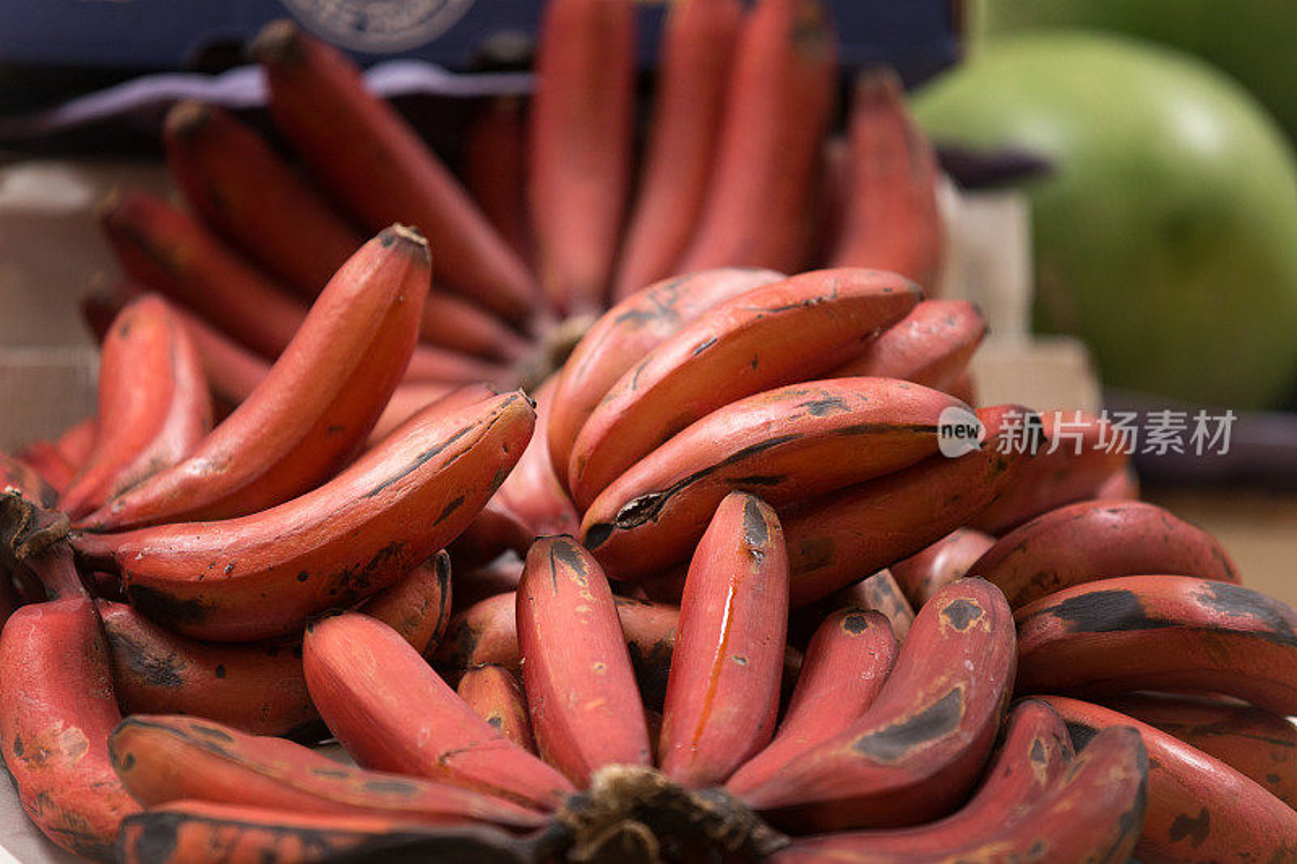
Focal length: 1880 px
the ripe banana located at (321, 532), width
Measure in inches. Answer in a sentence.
Edge to edge, the ripe banana located at (321, 532) spans 1.4 inches.
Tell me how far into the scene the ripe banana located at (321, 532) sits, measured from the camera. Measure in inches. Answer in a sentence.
In camera coordinates, the ripe banana located at (321, 532) has a depth of 21.6 inches.
